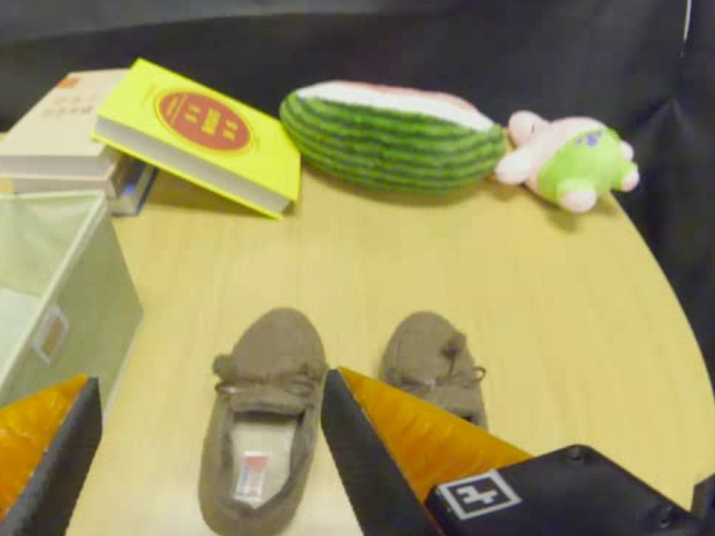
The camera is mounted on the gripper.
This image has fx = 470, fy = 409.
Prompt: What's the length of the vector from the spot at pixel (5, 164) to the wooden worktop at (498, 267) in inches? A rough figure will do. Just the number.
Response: 24

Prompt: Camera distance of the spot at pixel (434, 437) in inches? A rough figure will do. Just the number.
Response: 5

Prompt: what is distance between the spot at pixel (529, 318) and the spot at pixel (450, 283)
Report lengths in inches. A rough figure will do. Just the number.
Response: 4

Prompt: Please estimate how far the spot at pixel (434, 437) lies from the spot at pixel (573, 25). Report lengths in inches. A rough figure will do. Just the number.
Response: 35

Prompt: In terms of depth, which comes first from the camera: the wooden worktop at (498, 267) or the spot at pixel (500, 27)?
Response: wooden worktop at (498, 267)

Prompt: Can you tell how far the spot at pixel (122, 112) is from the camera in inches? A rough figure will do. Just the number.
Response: 18

